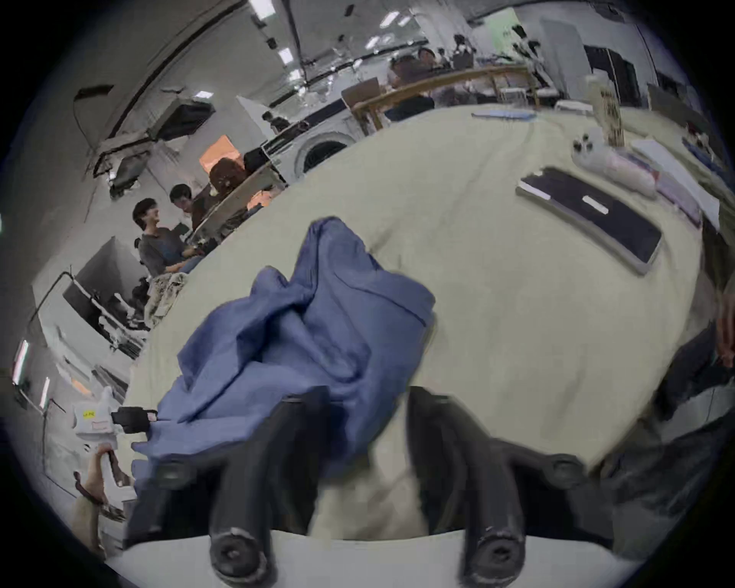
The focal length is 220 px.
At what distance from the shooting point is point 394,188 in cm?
28.4

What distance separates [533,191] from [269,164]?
59.60 inches

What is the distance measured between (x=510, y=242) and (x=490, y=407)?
0.391ft

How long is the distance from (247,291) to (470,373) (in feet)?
1.058

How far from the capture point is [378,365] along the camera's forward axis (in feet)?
0.355

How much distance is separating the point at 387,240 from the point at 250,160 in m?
1.564

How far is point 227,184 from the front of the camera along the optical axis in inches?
45.80

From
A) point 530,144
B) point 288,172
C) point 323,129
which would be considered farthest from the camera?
point 288,172

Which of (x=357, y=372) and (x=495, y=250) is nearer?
(x=357, y=372)

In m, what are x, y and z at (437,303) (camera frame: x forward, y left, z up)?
(0.141, -0.047, -0.006)

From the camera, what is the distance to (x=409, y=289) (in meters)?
0.125

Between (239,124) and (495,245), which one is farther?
(239,124)

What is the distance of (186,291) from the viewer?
2.255 feet

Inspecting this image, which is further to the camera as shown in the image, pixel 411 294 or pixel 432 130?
pixel 432 130

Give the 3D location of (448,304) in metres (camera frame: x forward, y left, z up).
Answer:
(0.136, -0.053, -0.007)

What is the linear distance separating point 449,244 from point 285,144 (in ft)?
4.516

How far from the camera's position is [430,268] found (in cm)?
16.3

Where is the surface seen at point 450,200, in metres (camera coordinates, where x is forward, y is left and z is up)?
(0.206, -0.088, 0.099)

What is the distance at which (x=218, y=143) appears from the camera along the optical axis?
400.0cm

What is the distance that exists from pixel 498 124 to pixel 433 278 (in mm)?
446

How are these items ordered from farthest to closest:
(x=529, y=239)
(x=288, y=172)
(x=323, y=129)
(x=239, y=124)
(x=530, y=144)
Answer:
1. (x=239, y=124)
2. (x=288, y=172)
3. (x=323, y=129)
4. (x=530, y=144)
5. (x=529, y=239)

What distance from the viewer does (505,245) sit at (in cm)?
14.1

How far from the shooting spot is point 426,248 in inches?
7.04
